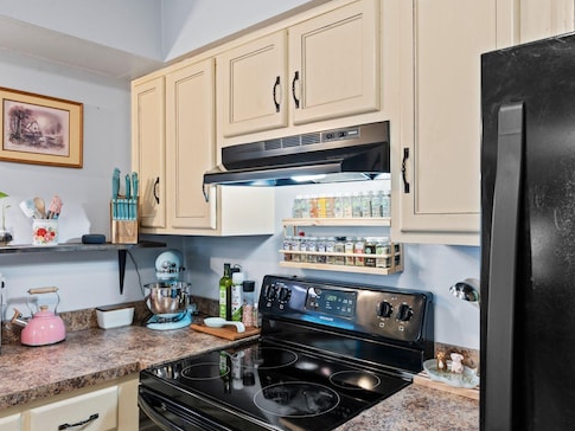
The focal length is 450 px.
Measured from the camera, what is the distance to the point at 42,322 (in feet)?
6.39

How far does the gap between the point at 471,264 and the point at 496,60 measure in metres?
0.95

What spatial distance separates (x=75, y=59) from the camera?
2.17 metres

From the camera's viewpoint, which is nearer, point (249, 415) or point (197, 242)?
point (249, 415)

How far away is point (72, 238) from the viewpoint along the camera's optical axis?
2.24 meters

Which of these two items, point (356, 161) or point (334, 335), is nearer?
point (356, 161)

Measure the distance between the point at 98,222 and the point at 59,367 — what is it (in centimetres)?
88

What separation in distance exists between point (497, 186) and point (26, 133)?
2090mm

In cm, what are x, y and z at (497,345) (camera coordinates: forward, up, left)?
(67, -20, -32)

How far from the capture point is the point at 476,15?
120 cm

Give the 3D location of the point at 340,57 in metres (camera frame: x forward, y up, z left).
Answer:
(1.50, 0.53, -0.18)

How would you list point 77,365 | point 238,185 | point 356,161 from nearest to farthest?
point 356,161, point 77,365, point 238,185

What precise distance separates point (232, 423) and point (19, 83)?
181cm

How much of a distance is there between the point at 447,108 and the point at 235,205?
1056 mm

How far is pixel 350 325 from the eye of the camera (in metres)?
1.68

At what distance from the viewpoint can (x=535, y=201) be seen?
0.66 m

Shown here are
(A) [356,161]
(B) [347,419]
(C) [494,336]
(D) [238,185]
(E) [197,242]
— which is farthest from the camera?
(E) [197,242]

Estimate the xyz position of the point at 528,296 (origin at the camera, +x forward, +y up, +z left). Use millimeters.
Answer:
(661, -122, -363)

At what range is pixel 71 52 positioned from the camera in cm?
208

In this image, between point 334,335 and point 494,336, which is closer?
point 494,336

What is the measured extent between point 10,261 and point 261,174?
1.26m

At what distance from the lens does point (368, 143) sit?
1408mm

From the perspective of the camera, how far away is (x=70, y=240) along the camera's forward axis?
7.32ft
